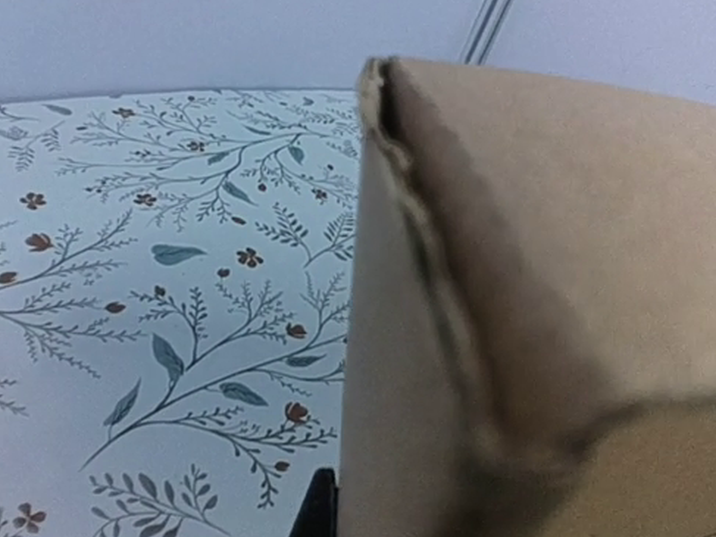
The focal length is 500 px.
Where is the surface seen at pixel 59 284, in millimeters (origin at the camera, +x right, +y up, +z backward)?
(-154, -11, -228)

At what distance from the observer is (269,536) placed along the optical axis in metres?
0.070

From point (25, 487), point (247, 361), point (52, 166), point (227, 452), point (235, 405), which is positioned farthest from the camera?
point (52, 166)

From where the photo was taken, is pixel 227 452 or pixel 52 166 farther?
pixel 52 166

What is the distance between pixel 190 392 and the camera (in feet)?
0.711

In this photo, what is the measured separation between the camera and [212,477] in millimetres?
190

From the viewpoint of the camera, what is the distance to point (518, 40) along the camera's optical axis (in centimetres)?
69.4

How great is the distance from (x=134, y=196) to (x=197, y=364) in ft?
0.450

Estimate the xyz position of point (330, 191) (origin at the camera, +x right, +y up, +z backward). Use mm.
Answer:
(-22, 61, -399)

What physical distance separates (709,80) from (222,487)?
702 millimetres

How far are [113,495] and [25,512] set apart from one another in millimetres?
36

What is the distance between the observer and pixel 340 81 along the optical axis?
59.6 centimetres

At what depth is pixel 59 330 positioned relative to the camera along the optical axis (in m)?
0.210

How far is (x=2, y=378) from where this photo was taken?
0.583 feet

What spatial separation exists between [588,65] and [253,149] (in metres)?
0.515

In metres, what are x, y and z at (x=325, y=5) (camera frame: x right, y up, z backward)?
(-0.035, 0.288, -0.497)

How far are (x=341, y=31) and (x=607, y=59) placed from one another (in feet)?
1.255

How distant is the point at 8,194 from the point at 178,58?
232mm

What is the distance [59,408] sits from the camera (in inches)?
7.14

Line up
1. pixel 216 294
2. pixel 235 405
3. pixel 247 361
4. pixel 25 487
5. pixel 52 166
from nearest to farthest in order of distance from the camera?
pixel 25 487
pixel 235 405
pixel 247 361
pixel 216 294
pixel 52 166

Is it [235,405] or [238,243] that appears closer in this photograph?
[235,405]

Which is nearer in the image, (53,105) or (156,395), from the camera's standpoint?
(156,395)

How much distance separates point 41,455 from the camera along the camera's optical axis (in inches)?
6.43
